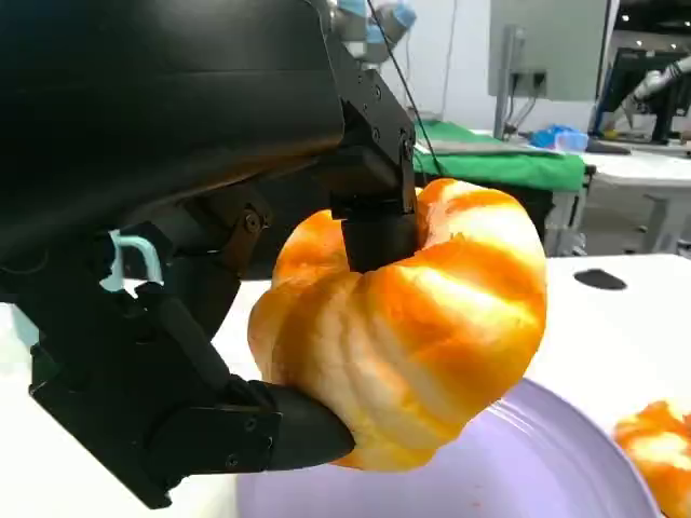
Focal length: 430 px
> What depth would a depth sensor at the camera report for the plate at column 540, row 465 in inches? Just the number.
9.5
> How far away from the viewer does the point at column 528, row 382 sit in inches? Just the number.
10.9
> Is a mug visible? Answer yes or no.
no
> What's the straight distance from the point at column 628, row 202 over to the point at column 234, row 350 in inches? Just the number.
130.7
